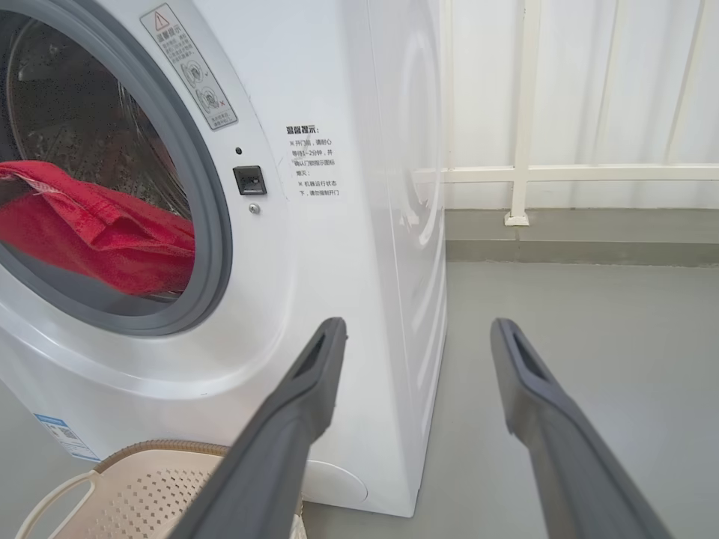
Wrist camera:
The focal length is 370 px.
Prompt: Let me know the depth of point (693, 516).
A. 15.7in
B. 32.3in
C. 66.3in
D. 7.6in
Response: A

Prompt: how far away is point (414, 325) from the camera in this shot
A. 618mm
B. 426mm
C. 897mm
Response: B

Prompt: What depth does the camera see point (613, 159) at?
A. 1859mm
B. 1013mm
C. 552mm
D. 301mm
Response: B

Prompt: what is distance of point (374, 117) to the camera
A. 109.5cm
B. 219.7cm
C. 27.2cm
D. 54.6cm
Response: C

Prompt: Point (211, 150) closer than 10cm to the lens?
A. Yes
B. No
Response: B

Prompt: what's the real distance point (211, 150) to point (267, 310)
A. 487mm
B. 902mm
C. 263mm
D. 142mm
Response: D

